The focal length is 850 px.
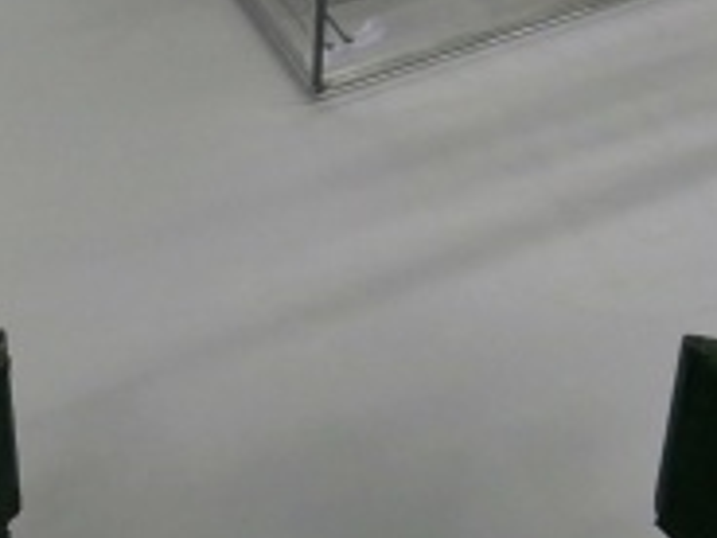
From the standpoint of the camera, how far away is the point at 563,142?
7.28 inches

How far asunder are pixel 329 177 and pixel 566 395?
63 mm

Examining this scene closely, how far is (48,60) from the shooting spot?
0.187 m

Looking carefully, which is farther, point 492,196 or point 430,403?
point 492,196

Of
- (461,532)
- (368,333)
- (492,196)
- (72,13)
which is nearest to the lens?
(461,532)

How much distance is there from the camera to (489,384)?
5.81 inches

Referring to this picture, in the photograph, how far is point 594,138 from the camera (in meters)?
0.186

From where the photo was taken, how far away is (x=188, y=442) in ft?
0.444

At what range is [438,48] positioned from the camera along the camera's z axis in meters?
0.199

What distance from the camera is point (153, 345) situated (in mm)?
146

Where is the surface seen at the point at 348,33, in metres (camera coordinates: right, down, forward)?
(-0.003, -0.054, 0.200)

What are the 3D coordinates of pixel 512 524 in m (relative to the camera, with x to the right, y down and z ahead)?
(0.024, 0.040, 0.133)

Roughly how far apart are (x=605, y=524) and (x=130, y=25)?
0.147 metres

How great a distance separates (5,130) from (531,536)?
0.130 metres

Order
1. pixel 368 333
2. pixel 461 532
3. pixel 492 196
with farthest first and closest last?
pixel 492 196
pixel 368 333
pixel 461 532

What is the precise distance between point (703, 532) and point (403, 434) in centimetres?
5.7

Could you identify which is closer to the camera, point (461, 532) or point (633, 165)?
point (461, 532)

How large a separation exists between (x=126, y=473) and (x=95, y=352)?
2.4 cm

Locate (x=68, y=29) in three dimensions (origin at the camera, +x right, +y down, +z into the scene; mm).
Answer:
(-68, -56, 194)

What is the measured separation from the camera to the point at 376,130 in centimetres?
18.3

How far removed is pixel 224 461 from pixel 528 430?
0.166 ft

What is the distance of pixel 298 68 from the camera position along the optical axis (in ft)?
0.621

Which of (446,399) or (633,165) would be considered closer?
(446,399)
